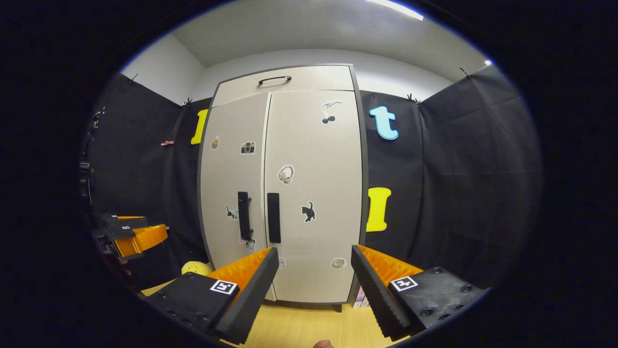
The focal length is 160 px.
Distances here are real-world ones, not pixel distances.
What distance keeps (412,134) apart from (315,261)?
1114 mm

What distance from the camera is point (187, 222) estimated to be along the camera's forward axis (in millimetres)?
861

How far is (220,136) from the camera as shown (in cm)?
43.6

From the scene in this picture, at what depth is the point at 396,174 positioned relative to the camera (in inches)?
36.46

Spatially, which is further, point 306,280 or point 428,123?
point 428,123

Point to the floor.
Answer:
[300,330]

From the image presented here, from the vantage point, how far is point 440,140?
0.749 m

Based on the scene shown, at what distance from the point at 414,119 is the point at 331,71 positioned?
2.972ft

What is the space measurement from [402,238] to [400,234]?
49mm

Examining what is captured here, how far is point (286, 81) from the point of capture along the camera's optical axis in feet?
1.449

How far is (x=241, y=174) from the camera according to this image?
41.4cm

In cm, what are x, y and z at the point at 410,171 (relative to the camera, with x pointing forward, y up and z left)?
(92.0, 2.2, -70.6)

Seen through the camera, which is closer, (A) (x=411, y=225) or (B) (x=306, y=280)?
(B) (x=306, y=280)

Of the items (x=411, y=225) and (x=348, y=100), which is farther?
(x=411, y=225)

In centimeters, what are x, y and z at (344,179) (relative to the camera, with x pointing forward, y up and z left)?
(39.1, -1.6, -9.1)

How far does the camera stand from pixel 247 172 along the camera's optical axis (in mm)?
412

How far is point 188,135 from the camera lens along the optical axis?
91.1 centimetres

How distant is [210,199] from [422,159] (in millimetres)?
1267
